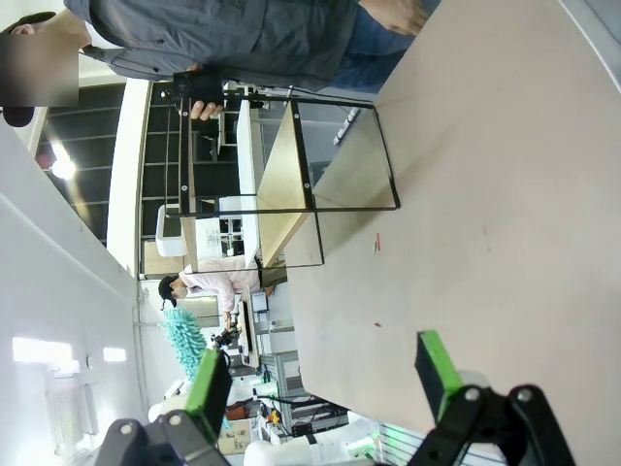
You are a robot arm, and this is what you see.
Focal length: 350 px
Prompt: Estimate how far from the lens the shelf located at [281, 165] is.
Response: Measured from the camera, the shelf located at [281, 165] is 63.2 centimeters away.

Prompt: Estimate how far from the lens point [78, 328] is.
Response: Measured from the camera, point [78, 328] is 282.6 centimeters away.

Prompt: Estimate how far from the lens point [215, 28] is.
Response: Measured from the camera, point [215, 28] is 55.4 centimeters away.

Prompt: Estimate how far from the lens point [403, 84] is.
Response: Measured from the camera, point [403, 84] is 51.3 centimeters away.

